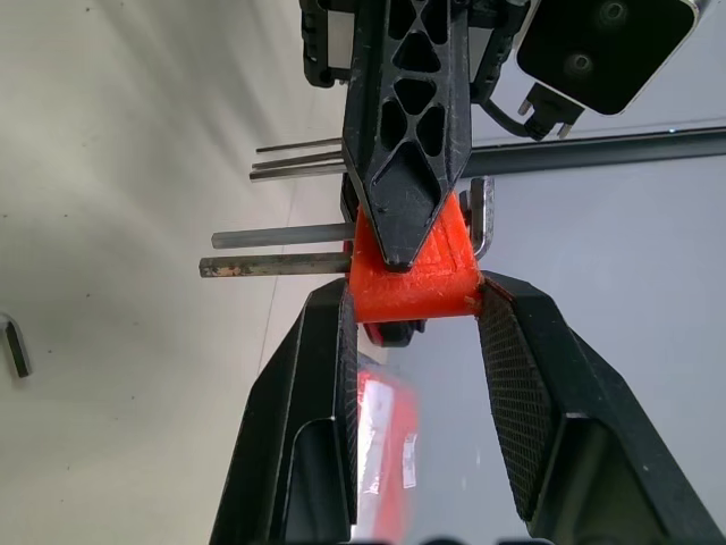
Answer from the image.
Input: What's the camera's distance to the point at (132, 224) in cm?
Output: About 22 centimetres.
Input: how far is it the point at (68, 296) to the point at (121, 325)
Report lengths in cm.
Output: About 3 centimetres.
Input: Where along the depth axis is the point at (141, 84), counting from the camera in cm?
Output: About 23 centimetres.
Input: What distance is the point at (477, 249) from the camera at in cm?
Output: About 11 centimetres.
